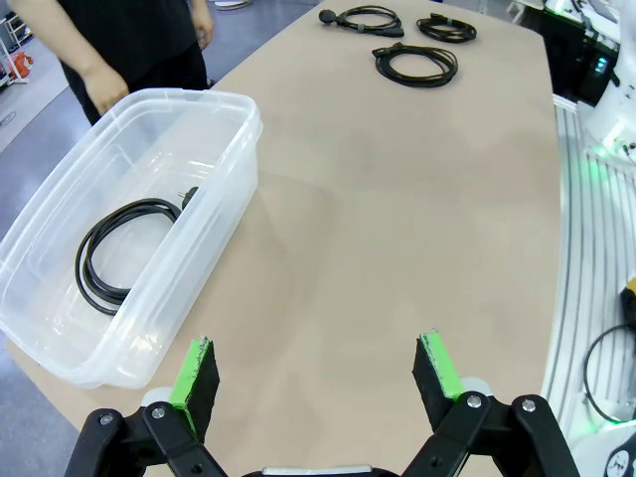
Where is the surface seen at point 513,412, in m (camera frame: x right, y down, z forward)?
(0.057, 0.049, 0.086)

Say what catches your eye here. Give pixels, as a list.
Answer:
- bin (203, 248)

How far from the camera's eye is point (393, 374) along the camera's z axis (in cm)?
31.7

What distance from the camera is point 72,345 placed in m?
0.325

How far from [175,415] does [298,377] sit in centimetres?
24.5

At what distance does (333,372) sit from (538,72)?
29.07 inches

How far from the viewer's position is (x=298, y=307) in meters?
0.359

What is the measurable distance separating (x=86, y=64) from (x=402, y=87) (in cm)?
58.0

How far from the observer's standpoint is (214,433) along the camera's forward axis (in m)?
0.291

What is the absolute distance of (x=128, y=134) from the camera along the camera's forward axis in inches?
16.31

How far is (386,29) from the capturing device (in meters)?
0.672

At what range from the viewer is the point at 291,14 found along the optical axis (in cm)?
282.0

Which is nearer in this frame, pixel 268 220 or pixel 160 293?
pixel 160 293

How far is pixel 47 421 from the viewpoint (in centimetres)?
108.2

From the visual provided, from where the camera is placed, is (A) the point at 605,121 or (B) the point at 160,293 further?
(A) the point at 605,121

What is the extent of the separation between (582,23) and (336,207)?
5.976 ft

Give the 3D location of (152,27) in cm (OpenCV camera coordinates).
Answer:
(-36.2, -48.0, 63.4)

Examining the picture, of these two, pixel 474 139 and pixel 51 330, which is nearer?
pixel 51 330
